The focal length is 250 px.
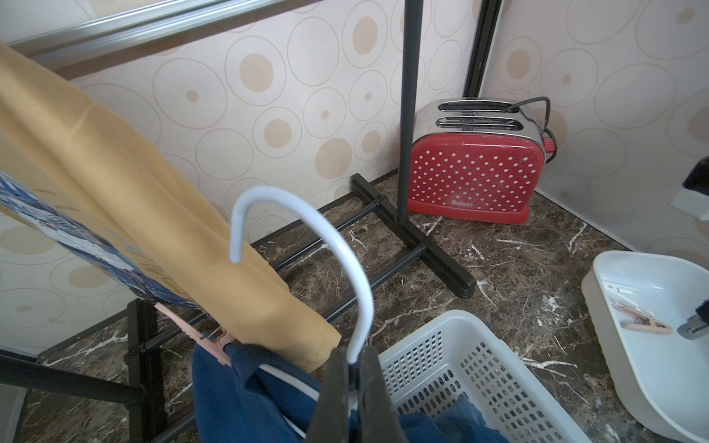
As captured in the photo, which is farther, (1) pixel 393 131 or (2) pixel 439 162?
(1) pixel 393 131

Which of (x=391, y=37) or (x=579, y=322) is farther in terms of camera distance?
(x=391, y=37)

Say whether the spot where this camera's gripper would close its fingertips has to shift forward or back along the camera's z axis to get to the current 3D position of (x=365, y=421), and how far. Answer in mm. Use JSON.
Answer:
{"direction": "back", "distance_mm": 33}

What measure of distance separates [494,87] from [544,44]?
5.38 inches

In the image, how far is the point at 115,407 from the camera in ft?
1.409

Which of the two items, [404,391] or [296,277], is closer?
[404,391]

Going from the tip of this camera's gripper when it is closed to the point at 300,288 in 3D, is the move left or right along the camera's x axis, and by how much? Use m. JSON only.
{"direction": "left", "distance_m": 0.109}

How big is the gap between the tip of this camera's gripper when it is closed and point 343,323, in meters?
0.394

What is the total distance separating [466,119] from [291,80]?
1.139ft

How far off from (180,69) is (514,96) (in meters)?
0.721

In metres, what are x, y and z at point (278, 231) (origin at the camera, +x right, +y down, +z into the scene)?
(-0.188, 0.026, 0.639)

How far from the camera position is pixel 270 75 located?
449mm

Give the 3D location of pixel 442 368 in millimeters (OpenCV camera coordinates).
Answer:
(145, 220, 396)

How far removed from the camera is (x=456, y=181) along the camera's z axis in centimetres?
51.0

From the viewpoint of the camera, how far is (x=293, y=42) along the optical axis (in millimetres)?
436

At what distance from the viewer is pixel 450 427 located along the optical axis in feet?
0.980

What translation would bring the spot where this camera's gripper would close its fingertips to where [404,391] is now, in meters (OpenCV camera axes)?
(0.081, 0.194, 0.285)

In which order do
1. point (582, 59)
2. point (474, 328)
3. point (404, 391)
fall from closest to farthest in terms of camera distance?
point (474, 328), point (404, 391), point (582, 59)

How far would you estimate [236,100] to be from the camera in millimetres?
446

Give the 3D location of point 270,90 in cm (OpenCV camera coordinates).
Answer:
(-15.3, -22.9, 46.3)

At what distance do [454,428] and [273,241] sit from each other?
48.7 centimetres

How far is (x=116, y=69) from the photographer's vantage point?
34.7 cm

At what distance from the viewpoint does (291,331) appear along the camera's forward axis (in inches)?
6.69

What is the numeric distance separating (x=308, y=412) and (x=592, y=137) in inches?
27.74

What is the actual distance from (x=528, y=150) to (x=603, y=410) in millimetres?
377

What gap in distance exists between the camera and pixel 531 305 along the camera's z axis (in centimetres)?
44.7

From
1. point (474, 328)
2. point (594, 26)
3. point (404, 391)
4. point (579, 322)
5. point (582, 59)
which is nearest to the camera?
point (474, 328)
